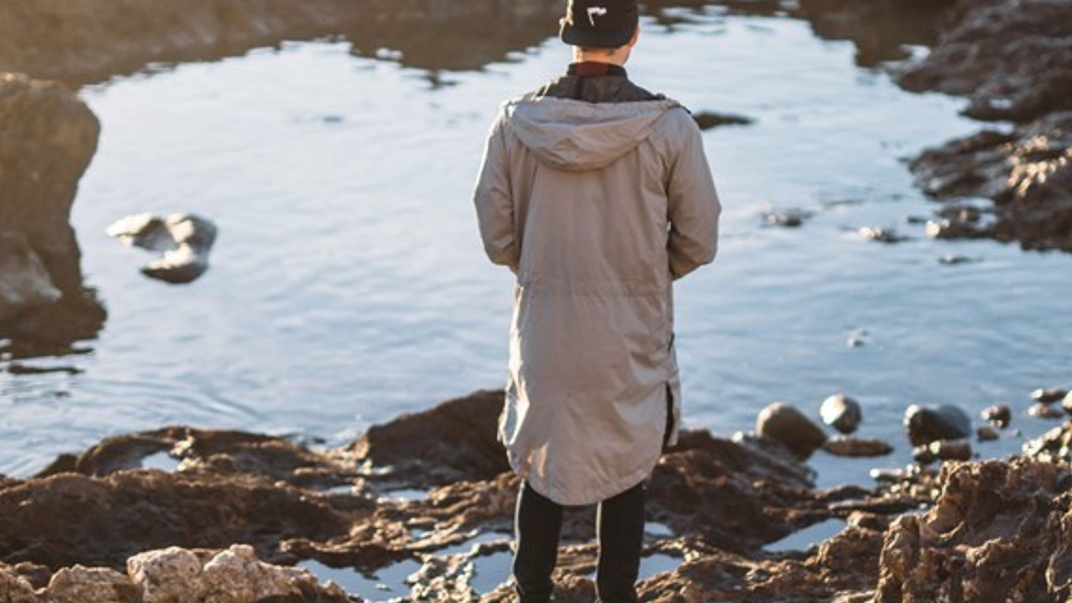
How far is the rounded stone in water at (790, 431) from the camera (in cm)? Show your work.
Opposite edges: (758, 413), (823, 446)
Actual size ≈ 27.7 cm
Size in the image = √((823 - 758)² + (446 - 413)²) = 73 px
Focal length ≈ 2120 px
Depth = focal length × actual size / size in the image = 2120 × 27.7 / 73 = 804.4 cm
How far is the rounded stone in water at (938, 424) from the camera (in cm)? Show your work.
Opposite edges: (904, 430), (969, 419)
Actual size ≈ 25.3 cm
Size in the image = √((969 - 904)² + (430 - 419)²) = 66 px
Depth = focal length × actual size / size in the image = 2120 × 25.3 / 66 = 812.7 cm
